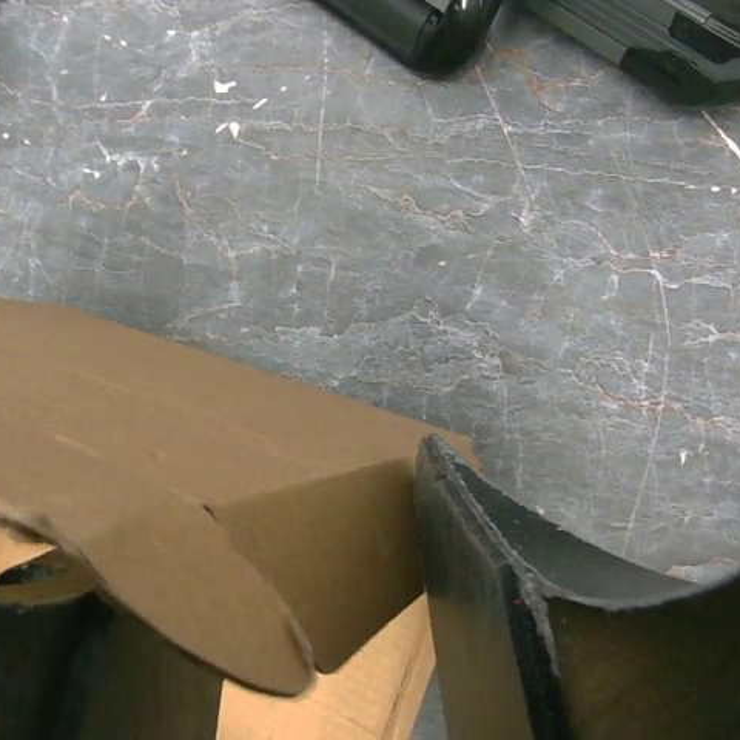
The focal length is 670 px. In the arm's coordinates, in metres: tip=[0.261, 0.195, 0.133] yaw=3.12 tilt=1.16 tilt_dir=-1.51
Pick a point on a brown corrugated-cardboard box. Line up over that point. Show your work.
Brown corrugated-cardboard box: pixel (205, 477)
Where the gripper would land: (328, 447)
Gap right in the picture ≈ -0.015 m
Gap up in the picture ≈ -0.010 m
Picture right, in the arm's axes = (cos(yaw), sin(yaw)) = (cos(3.12), sin(3.12)) = (-1.000, 0.022)
Picture up, in the arm's axes = (-sin(yaw), cos(yaw)) = (-0.022, -1.000)
Move = gap right · picture right + gap up · picture up = -0.015 · (-1.000, 0.022) + (-0.010) · (-0.022, -1.000) = (0.015, 0.010) m
New position = tip + move = (0.261, 0.195) + (0.015, 0.010) = (0.276, 0.205) m
Length of the move = √(0.015² + 0.010²) = 0.018 m
Lined up already (within 0.02 m)? 0.018 < 0.02, so yes
